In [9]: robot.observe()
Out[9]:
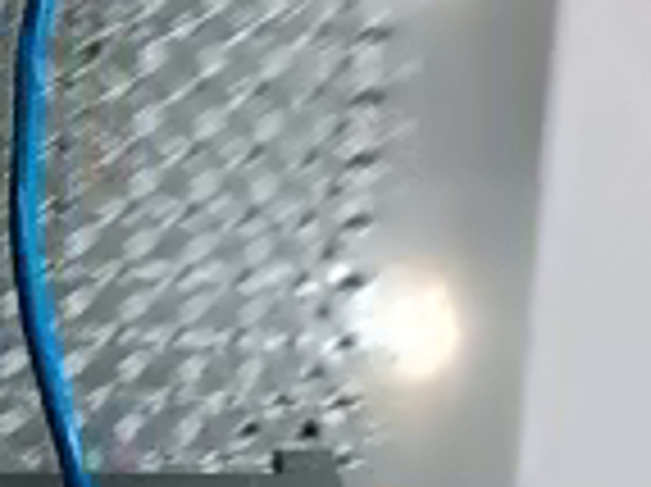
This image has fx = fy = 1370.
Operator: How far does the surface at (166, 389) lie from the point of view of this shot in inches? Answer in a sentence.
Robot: The z-distance from the camera to the surface at (166, 389) is 17.6 inches.
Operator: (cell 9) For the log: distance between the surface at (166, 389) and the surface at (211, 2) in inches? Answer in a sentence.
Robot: The surface at (211, 2) lies at a distance from the surface at (166, 389) of about 5.0 inches.
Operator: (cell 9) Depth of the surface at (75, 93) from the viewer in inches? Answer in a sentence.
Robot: The estimated depth of the surface at (75, 93) from the camera is 17.2 inches.
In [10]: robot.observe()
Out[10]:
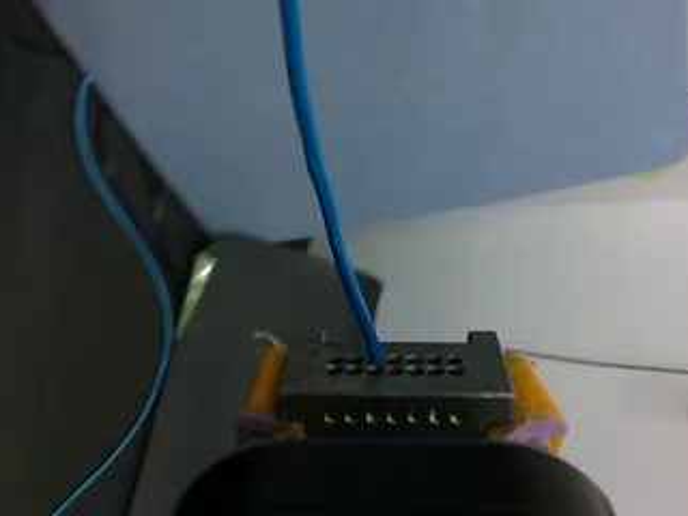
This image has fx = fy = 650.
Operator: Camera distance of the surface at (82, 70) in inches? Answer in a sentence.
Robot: The surface at (82, 70) appears at a camera distance of 30.7 inches.
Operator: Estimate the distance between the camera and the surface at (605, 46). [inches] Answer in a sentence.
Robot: By my estimate, the surface at (605, 46) is 26.2 inches from the camera.
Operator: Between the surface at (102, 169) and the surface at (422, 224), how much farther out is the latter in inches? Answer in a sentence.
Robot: Subtracting the depth of the surface at (102, 169) from that of the surface at (422, 224) gives 9.7 inches.
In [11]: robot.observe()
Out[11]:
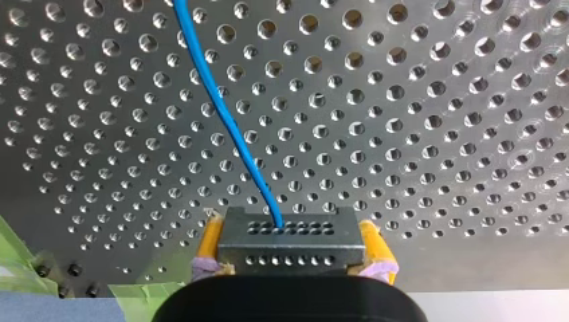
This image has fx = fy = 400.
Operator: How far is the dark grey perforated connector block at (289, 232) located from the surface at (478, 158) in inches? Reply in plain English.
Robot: Straight-line distance, the dark grey perforated connector block at (289, 232) to the surface at (478, 158): 6.2 inches.
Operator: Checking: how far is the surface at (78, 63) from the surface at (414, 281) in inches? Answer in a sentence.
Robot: The distance separating the surface at (78, 63) and the surface at (414, 281) is roughly 10.5 inches.
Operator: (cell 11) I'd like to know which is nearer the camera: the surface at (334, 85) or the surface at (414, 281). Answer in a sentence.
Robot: From the camera's viewpoint, the closer of the surface at (334, 85) and the surface at (414, 281) is the surface at (334, 85).
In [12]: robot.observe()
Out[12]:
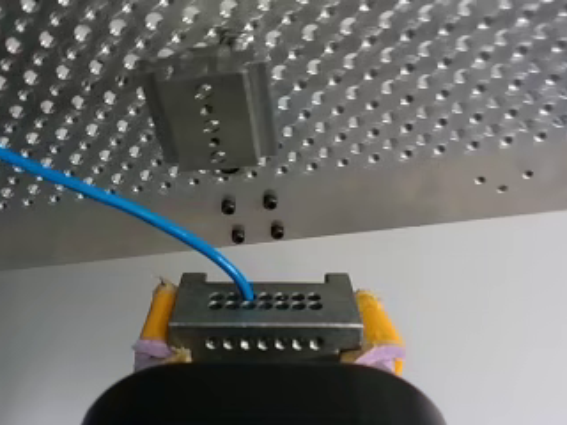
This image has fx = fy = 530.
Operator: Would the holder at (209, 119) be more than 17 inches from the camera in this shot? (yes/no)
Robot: No.
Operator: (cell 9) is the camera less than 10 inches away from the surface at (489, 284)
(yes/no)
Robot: No.
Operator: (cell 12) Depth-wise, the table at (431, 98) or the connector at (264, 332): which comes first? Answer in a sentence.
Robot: In the comparison between the table at (431, 98) and the connector at (264, 332), the closer to the camera is the connector.
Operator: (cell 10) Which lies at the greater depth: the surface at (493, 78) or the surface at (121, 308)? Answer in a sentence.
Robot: Measured from the camera, the farther of the surface at (493, 78) and the surface at (121, 308) is the surface at (121, 308).
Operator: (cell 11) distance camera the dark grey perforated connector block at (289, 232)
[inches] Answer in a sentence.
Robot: The camera is separated from the dark grey perforated connector block at (289, 232) by 4.7 inches.
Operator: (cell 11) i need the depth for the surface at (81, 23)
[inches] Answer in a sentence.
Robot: The estimated depth of the surface at (81, 23) from the camera is 7.8 inches.
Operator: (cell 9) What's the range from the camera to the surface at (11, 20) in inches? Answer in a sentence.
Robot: The estimated depth of the surface at (11, 20) from the camera is 16.9 inches.
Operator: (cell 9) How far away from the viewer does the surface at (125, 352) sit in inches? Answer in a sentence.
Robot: The camera sees the surface at (125, 352) at a depth of 17.4 inches.
